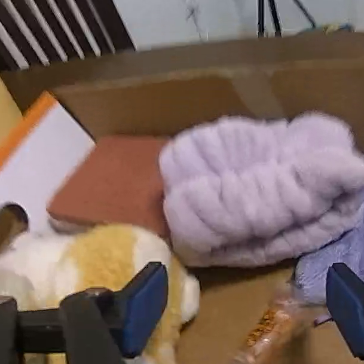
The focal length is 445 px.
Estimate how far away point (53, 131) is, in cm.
28.5
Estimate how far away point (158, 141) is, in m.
0.274
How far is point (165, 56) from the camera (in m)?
0.441
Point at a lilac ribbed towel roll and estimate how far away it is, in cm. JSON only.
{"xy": [265, 191], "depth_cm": 19.7}
